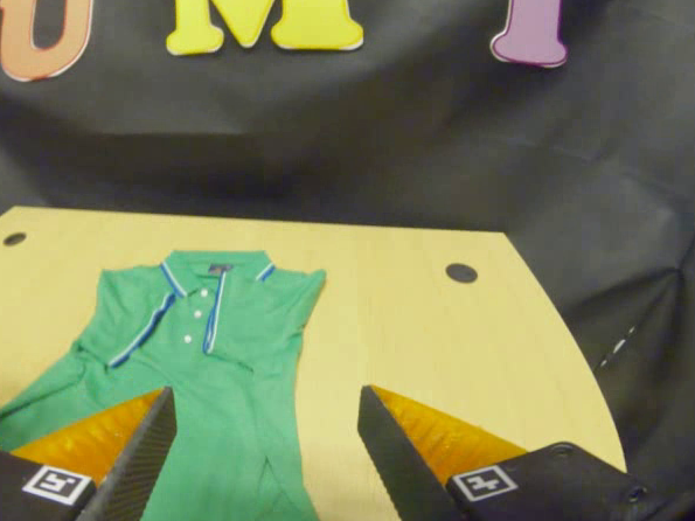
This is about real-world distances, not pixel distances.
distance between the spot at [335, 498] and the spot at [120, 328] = 33 cm
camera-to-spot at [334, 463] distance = 31 cm
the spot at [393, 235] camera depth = 67 cm
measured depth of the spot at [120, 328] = 39 cm
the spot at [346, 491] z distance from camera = 28 cm
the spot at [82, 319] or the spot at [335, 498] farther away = The spot at [82, 319]
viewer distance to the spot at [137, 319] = 41 cm
